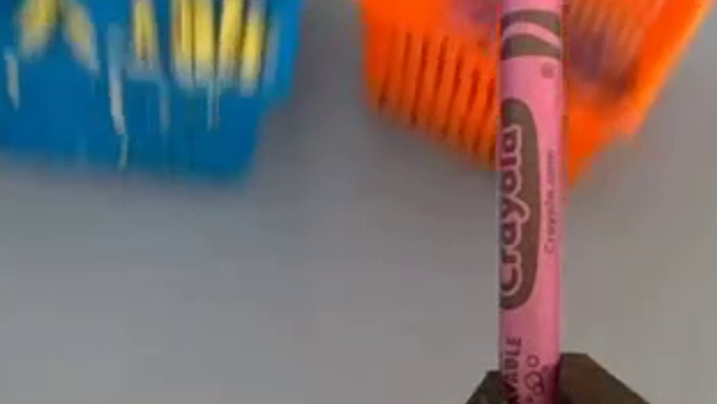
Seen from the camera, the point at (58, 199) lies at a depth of 0.254 meters.
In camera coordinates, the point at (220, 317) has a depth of 0.234 meters.
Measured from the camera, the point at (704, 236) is 0.295 meters away.
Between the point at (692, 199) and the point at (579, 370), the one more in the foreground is the point at (579, 370).
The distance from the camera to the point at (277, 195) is 0.271 meters.
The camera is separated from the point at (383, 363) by 0.232 meters.
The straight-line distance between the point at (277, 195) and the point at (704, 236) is 0.173 meters.
